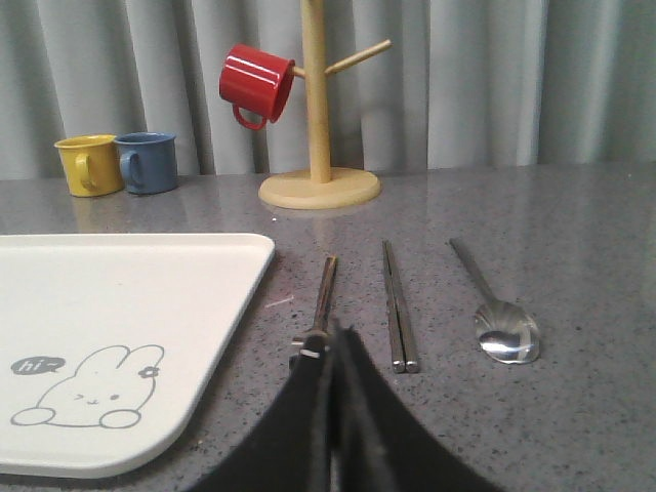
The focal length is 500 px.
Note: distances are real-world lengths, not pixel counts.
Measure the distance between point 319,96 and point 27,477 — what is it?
460 millimetres

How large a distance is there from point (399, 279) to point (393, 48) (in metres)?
0.380

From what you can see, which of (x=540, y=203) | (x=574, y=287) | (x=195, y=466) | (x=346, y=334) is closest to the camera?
(x=346, y=334)

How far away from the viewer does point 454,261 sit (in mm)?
409

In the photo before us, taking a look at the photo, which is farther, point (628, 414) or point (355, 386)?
point (628, 414)

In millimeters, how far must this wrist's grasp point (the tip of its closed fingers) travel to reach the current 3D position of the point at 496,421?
156

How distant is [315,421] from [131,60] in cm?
74.0

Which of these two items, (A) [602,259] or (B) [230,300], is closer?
(B) [230,300]

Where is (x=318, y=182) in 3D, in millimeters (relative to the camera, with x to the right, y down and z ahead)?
(-8, -63, 615)

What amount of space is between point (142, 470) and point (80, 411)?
2.31 inches

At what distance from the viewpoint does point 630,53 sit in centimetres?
64.0

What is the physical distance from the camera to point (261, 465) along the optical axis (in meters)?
0.066

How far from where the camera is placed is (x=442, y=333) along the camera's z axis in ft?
1.025

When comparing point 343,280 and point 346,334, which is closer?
point 346,334

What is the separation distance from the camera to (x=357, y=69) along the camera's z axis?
662 millimetres

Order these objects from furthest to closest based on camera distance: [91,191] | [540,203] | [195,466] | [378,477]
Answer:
[91,191], [540,203], [195,466], [378,477]

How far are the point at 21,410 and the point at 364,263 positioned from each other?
0.825ft

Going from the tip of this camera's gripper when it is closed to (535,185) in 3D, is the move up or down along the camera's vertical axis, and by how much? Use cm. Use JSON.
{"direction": "up", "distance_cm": 9.0}

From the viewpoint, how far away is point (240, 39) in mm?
693

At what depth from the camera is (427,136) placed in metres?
0.688

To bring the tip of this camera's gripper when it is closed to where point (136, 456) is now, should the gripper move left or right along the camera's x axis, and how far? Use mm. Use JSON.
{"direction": "left", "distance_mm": 82}

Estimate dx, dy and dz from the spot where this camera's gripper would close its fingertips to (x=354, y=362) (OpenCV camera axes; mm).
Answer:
(3, -7, -20)

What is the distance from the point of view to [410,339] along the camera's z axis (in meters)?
0.303

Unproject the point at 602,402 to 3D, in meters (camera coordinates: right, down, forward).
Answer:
(0.135, 0.082, 0.248)

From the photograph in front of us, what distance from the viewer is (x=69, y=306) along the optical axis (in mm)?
367

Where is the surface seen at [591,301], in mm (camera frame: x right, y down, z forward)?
(177, 45, 338)

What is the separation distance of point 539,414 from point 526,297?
0.120 meters
